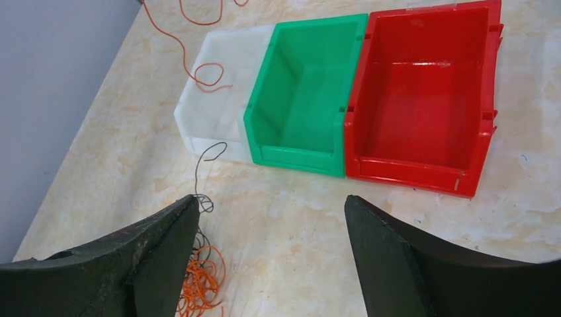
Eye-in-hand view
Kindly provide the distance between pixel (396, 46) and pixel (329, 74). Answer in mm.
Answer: As the crow flies, pixel (396, 46) to pixel (329, 74) is 98 millimetres.
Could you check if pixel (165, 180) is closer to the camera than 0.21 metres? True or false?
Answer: False.
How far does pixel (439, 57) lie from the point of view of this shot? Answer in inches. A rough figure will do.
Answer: Relative to the camera, pixel (439, 57) sits at a depth of 13 inches.
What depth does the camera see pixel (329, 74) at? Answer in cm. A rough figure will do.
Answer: The depth of pixel (329, 74) is 40 centimetres.
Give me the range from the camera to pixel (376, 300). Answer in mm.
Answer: Pixel (376, 300) sits 104 millimetres from the camera.
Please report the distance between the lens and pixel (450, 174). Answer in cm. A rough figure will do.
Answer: The camera sees pixel (450, 174) at a depth of 25 centimetres.
